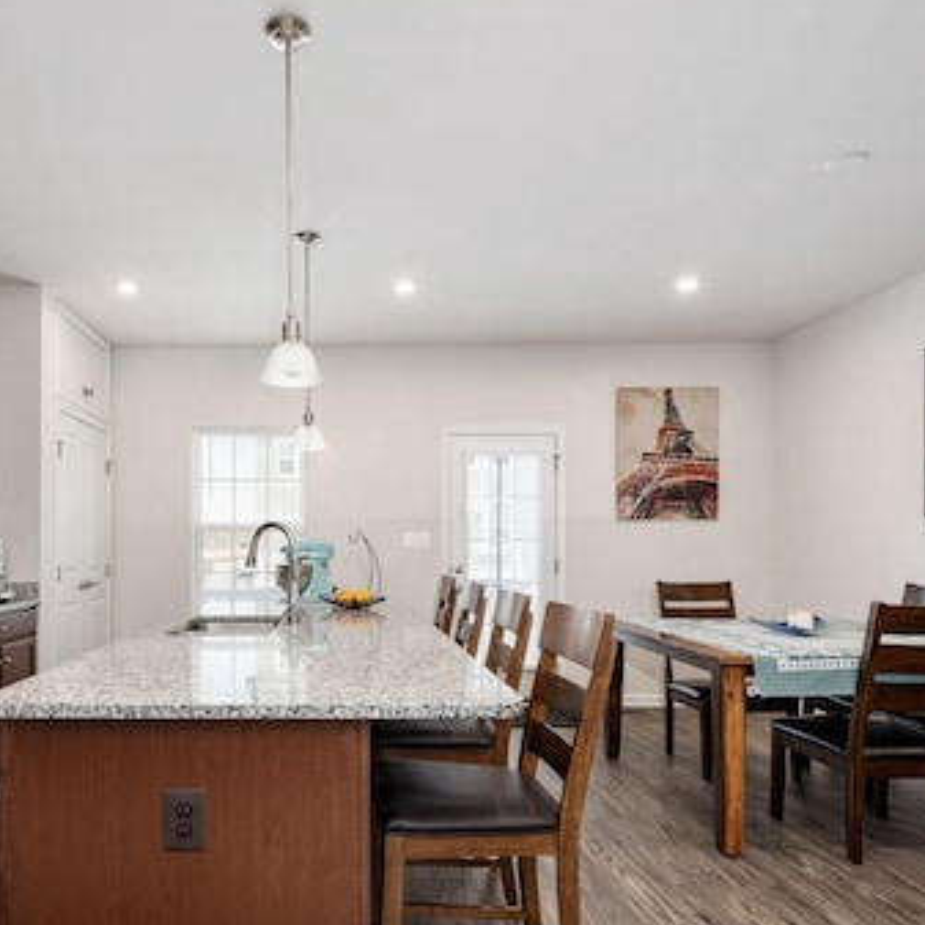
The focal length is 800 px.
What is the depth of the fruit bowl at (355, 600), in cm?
345.7
